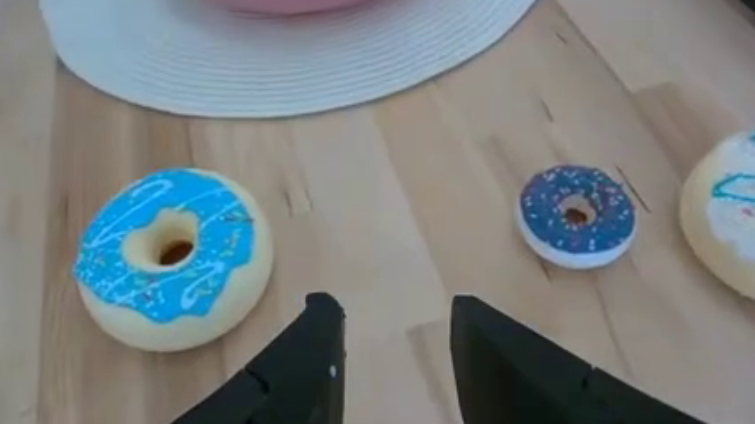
Q1. If you slide a card upward over the picture from the bottom, which of the blue donut at (169,293) or the blue-iced donut at (576,215) disappears sooner?
A1. the blue donut

Q2. Suppose a bug flipped the camera feed horizontally. Would the blue donut at (169,293) then show up to the right or left of the blue-iced donut at (576,215)?
A2. right

Q3. If you cut the photo vertically between the blue donut at (169,293) and the blue-iced donut at (576,215), would the blue-iced donut at (576,215) be on the left-hand piece?
A3. no

